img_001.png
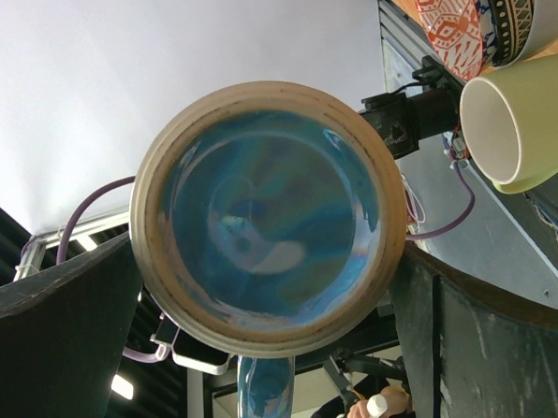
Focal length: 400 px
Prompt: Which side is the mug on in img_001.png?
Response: right

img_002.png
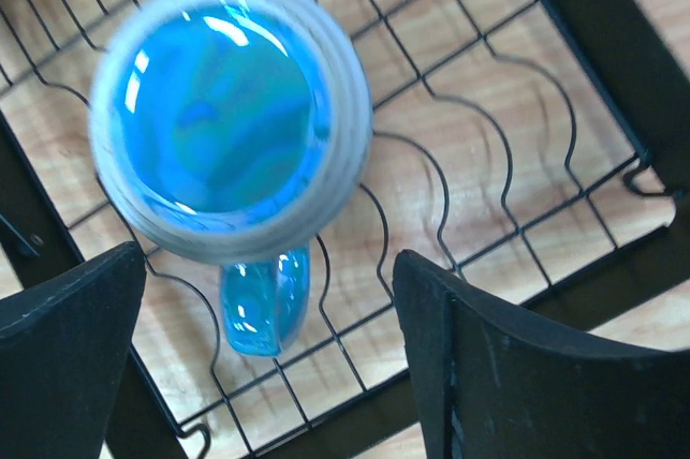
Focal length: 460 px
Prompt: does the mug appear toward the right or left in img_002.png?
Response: left

